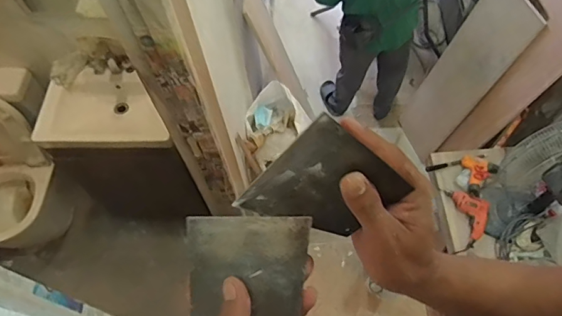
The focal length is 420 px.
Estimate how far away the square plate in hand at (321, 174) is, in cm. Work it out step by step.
Edge pixels: (233, 207), (327, 113)
Actual size: about 9.7 cm
Size in pixels = sqrt((327 - 233)^2 + (207 - 113)^2) = 133 px
Distance = focal length * actual size / size in pixels = 420 * 9.7 / 133 = 30.6 cm
